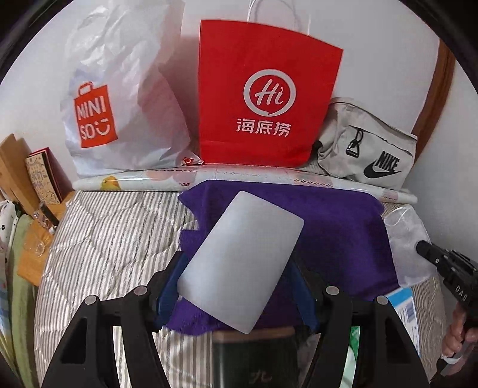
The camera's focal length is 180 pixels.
Hey, how wide's the white foam block?

4.8 cm.

Camera distance of the purple towel?

27.1 cm.

Which of the red paper bag near 268,80 or the white foam block is the shorter distance from the camera?

The white foam block.

